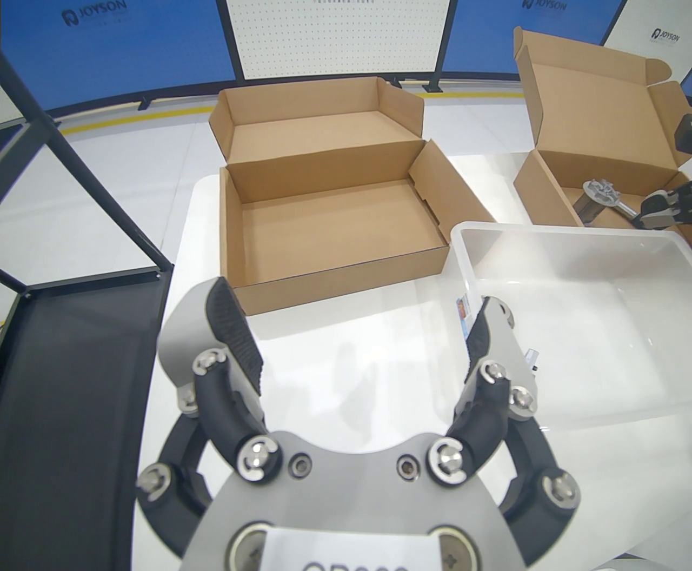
Operator: how far apart the surface at 336,152 and the surface at 102,390
Round it.
Robot: 49cm
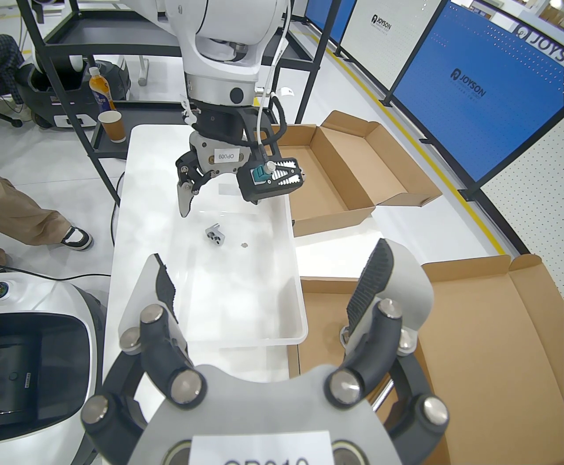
Operator: how far apart the surface at 493,334 and the surface at 217,106
Round it.
Robot: 51cm
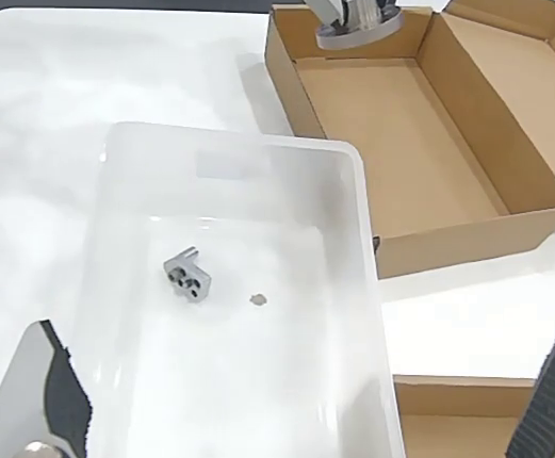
Operator: how far apart the surface at 424,311 and the surface at 535,299
Round it.
Robot: 12cm
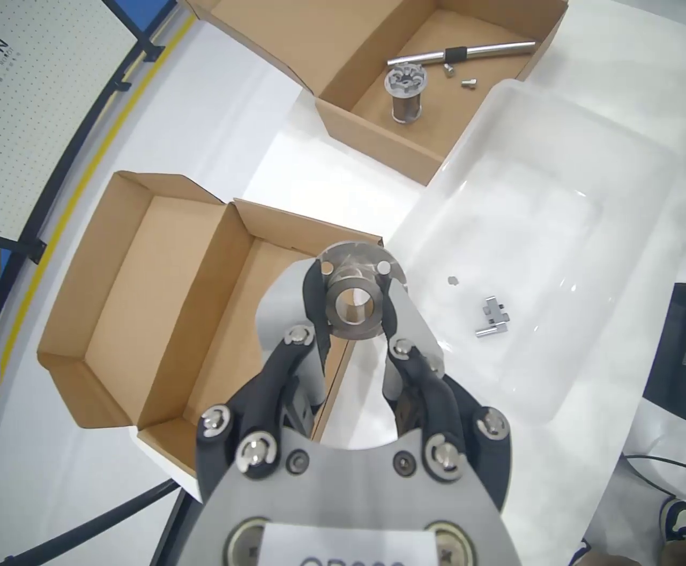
Operator: how far apart the surface at 218,46 and the surface at 345,101
Round it.
Robot: 170cm
